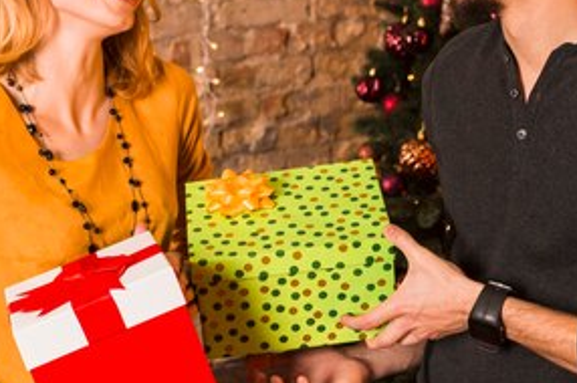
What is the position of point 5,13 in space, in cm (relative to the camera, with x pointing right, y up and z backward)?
(-45, 28, -234)

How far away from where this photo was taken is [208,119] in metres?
4.86

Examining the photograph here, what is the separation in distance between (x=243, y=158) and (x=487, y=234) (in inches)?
116

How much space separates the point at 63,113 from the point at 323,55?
270 centimetres

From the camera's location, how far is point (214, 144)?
4.87 m

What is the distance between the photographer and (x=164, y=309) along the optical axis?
2068mm

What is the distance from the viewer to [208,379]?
208 cm

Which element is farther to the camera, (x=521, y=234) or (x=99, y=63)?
(x=99, y=63)

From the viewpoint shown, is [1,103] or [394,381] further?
[394,381]

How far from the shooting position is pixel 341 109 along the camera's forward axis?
5.10 meters

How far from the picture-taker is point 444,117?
2139 millimetres

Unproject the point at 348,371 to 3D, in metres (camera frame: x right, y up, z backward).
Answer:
(0.09, -0.28, -2.27)

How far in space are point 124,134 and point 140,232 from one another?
263 millimetres

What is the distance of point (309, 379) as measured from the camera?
228cm

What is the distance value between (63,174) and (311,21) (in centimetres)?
273

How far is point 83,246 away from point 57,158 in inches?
6.0

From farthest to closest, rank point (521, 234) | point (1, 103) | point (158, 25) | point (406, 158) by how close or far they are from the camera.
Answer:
point (158, 25) → point (406, 158) → point (1, 103) → point (521, 234)

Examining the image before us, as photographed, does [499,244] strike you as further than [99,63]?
No

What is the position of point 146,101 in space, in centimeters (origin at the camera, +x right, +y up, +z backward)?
(-24, 15, -249)

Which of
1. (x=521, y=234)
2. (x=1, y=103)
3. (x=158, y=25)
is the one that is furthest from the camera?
(x=158, y=25)

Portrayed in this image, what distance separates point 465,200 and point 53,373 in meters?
0.62

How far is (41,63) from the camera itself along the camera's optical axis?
239 cm

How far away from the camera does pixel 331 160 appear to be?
5.11 m
